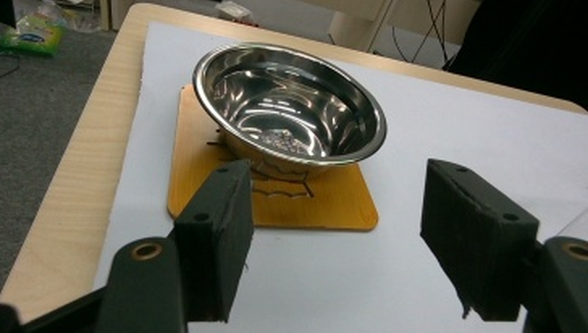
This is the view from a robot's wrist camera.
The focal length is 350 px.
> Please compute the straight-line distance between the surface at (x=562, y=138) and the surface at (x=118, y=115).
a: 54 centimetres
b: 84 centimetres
a
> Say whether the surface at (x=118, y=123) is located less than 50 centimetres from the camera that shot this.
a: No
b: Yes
b
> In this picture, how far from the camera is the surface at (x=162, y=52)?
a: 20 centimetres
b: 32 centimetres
b
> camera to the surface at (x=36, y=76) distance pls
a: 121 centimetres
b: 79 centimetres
a
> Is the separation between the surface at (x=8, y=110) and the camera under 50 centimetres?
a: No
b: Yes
a
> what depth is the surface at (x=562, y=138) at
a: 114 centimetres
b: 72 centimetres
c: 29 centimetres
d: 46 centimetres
d
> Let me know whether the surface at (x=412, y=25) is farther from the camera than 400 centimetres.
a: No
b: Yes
a
